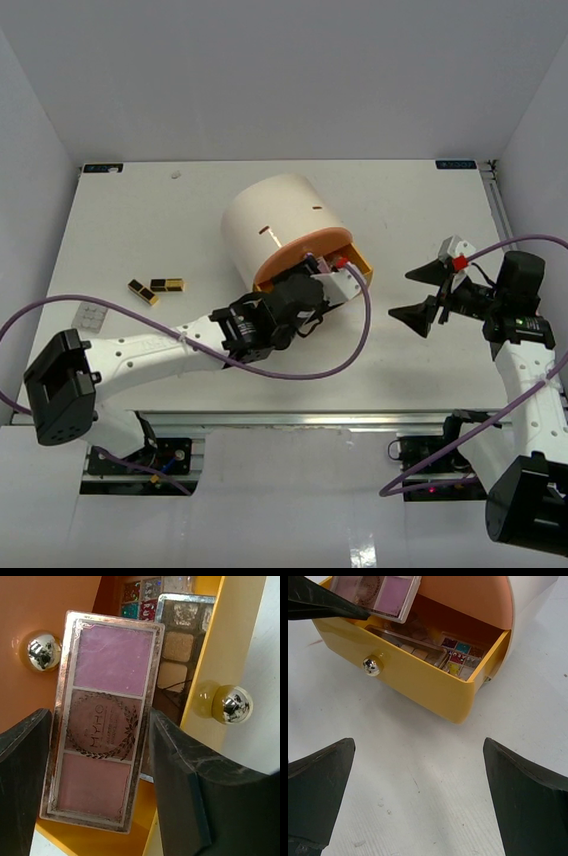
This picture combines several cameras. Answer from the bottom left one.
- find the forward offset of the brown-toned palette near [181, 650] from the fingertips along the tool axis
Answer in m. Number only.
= 0.06
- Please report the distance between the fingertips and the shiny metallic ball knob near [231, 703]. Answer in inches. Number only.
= 3
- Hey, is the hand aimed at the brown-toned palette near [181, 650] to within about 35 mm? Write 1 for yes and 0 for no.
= 0
